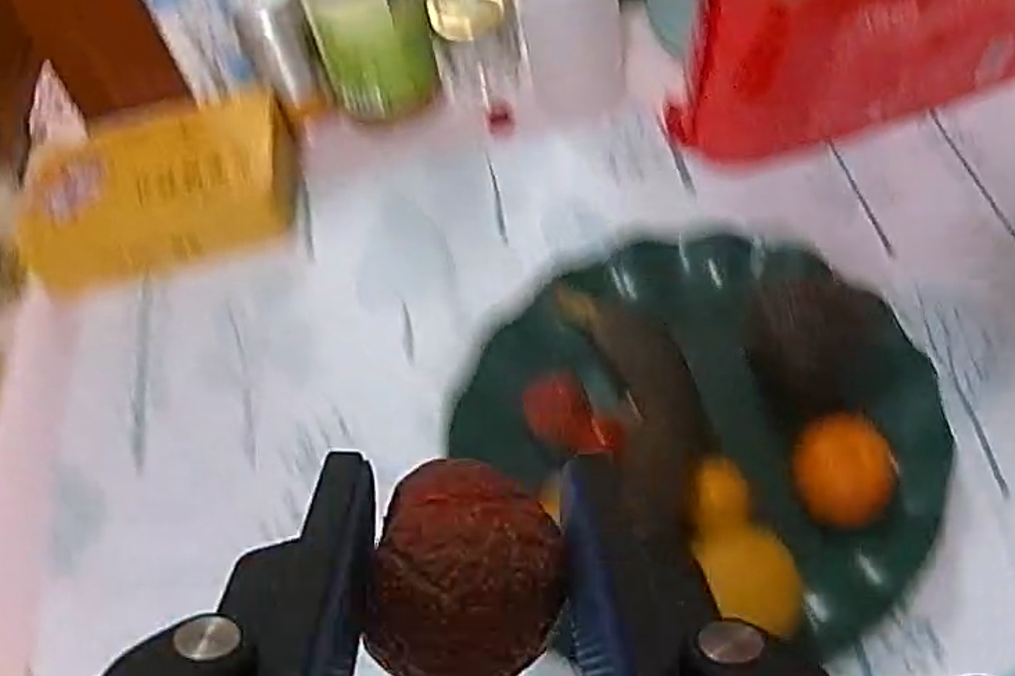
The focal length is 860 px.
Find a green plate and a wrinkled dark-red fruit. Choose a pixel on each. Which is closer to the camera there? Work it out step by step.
Green plate: pixel (700, 286), depth ≈ 43.6 cm
Wrinkled dark-red fruit: pixel (469, 561), depth ≈ 10.0 cm
Depths: 10.0 < 43.6
Closer: wrinkled dark-red fruit
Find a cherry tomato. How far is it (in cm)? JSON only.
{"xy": [553, 405], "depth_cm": 39.6}
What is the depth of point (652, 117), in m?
0.542
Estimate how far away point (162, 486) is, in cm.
43.9
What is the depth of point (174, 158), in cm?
52.9
